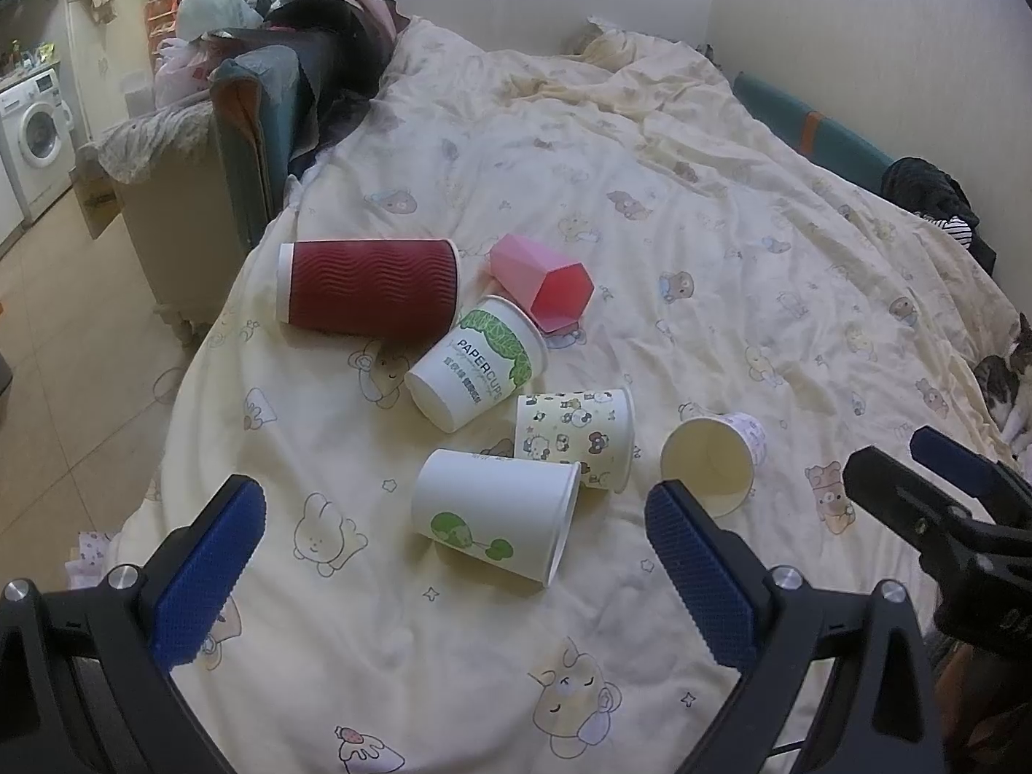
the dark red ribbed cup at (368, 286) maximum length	0.118 meters
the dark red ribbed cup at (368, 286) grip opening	0.072 meters
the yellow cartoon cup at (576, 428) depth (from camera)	0.254 meters
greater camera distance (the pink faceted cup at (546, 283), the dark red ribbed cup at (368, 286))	The pink faceted cup
